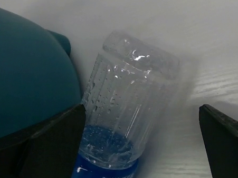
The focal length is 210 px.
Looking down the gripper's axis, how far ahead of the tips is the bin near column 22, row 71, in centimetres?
3.0 centimetres
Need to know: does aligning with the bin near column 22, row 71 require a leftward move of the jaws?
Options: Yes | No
Yes
